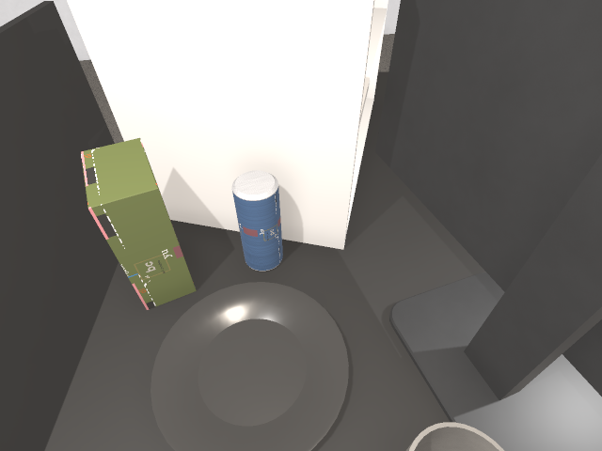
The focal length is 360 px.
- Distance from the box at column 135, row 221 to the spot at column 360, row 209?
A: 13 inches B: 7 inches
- A
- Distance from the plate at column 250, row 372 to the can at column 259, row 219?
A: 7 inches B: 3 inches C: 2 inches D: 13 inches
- A
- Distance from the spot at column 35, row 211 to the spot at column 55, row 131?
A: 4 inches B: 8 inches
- B
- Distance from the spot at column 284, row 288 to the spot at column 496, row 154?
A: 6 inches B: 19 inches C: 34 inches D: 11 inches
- D
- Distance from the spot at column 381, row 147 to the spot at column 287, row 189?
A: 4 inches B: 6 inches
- B
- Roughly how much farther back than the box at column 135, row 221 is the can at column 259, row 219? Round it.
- 2 inches
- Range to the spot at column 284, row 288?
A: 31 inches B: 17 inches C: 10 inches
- B
